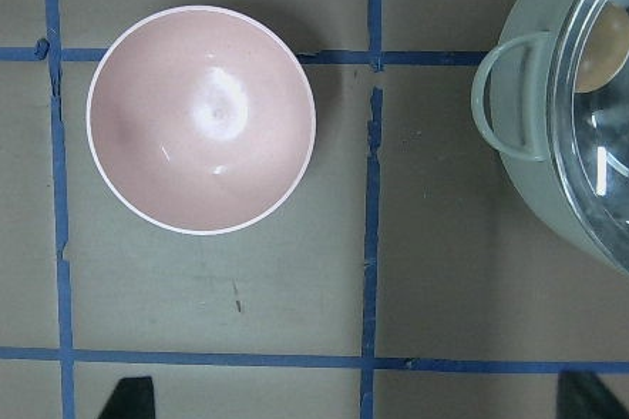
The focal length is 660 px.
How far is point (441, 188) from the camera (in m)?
0.495
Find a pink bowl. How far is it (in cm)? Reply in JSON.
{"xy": [202, 109], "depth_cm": 48.4}
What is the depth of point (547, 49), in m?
0.360
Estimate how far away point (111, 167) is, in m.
0.435
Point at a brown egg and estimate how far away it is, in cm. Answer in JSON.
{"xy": [611, 37], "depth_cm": 40.4}
